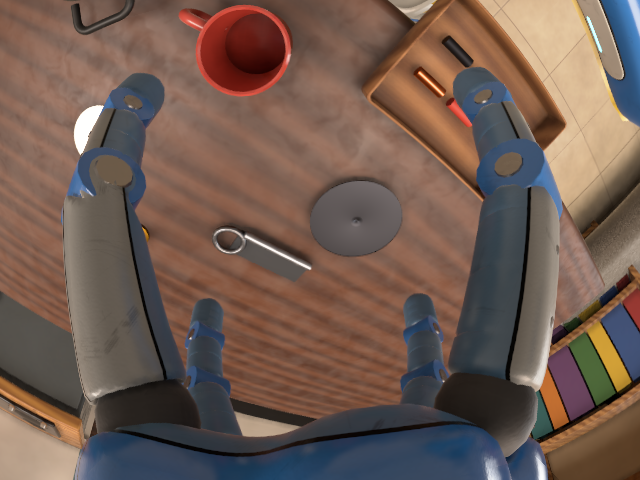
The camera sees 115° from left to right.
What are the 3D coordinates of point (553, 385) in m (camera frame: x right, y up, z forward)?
(1.292, -0.805, 1.301)

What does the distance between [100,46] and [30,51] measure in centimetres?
12.8

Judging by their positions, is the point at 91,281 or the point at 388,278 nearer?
the point at 91,281

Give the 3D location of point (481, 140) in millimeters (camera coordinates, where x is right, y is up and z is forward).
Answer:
(42, 26, 74)

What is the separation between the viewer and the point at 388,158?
0.38 m

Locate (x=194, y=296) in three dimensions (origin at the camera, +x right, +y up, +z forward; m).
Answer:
(-0.226, -0.102, 0.537)

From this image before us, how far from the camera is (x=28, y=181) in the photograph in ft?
1.19

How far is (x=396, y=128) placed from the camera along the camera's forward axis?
358 mm

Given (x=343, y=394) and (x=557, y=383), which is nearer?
(x=343, y=394)

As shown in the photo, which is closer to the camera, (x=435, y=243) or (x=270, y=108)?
(x=270, y=108)

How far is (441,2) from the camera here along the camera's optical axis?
24.2 cm

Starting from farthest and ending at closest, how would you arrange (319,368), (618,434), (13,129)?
(618,434) > (319,368) > (13,129)

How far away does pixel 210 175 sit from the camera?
0.39 m

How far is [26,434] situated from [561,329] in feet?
10.74

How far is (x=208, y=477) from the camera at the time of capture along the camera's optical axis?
31 millimetres

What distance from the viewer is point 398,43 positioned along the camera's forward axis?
28.8 cm

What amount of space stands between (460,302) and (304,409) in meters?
0.61

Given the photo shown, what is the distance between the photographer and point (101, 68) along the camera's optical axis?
11.11 inches

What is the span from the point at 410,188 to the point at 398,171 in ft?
0.11

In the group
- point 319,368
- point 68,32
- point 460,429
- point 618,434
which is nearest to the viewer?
point 460,429

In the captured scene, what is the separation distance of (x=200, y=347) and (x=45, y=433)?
225.7 cm

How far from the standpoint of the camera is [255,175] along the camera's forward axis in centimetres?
39.3

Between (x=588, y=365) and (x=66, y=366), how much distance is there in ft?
8.53
